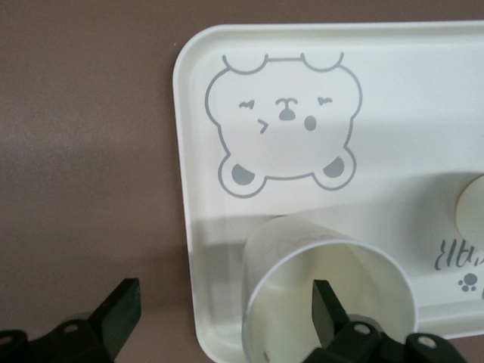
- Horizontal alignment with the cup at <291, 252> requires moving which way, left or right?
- right
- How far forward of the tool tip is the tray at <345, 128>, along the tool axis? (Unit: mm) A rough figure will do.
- ~41 mm
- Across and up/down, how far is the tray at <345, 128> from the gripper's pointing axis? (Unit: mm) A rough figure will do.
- right 78 mm, then up 97 mm
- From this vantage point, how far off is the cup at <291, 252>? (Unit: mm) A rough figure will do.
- ~133 mm
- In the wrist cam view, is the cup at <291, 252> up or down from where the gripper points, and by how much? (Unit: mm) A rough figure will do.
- up 34 mm
